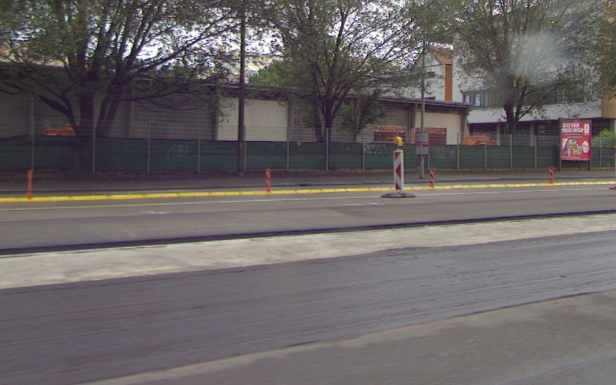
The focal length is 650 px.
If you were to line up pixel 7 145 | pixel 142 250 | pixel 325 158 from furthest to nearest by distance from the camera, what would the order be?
1. pixel 325 158
2. pixel 7 145
3. pixel 142 250

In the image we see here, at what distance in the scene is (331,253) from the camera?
894cm

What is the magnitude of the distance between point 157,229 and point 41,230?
5.59 feet

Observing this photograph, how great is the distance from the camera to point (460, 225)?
12.1 m

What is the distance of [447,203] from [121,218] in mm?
7482

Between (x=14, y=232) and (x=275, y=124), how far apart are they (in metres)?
36.7

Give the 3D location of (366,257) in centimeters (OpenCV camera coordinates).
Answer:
(74, 81, 876)

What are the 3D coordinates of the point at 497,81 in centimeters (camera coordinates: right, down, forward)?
(1226, -704, 4351)

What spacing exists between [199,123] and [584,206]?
29.2 m

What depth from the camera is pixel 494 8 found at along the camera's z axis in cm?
4045

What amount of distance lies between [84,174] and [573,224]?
18698 millimetres

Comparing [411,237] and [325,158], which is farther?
[325,158]

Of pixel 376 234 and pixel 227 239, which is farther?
pixel 376 234

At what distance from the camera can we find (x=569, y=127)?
153 feet

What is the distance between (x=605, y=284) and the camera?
752cm

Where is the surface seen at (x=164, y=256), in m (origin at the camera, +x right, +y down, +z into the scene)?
(-1.87, 0.80, 8.27)

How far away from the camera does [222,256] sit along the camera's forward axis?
842cm

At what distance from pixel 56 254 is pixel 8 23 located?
591 inches

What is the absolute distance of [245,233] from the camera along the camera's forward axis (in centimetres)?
995

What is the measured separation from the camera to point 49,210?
1119cm

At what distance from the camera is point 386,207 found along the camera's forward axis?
1353 centimetres

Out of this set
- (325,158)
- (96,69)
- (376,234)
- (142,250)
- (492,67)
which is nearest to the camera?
(142,250)

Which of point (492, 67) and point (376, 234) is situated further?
point (492, 67)
